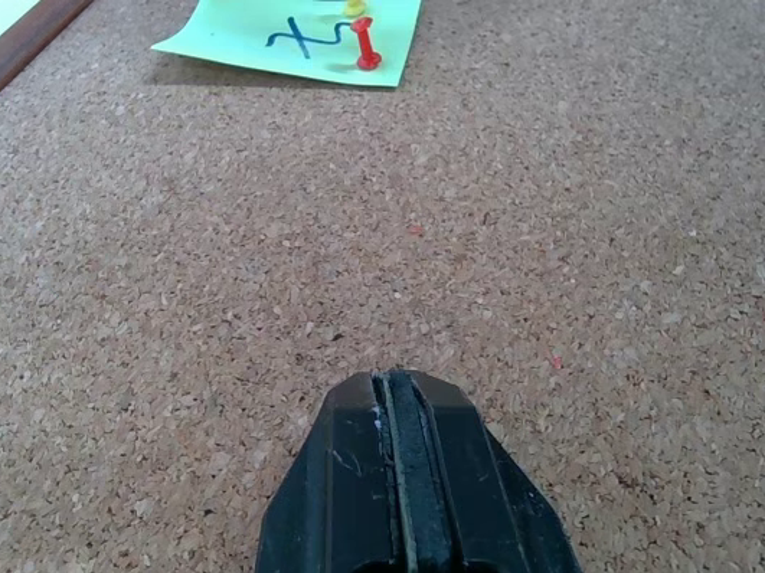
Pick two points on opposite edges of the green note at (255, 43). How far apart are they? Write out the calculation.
Real span ≈ 8.1 cm
Edges: (157, 43), (409, 43)
Span in the image = 409 - 157 = 252 px
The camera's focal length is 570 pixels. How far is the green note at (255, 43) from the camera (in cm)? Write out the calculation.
Depth = focal length * real span / span in the image = 570 * 8.1 / 252 = 18.3 cm
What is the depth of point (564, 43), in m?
0.170
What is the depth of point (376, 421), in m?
0.078
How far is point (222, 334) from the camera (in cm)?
11.9
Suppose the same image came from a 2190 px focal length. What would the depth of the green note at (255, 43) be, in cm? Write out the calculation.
Depth = focal length * real span / span in the image = 2190 * 8.1 / 252 = 70.4 cm
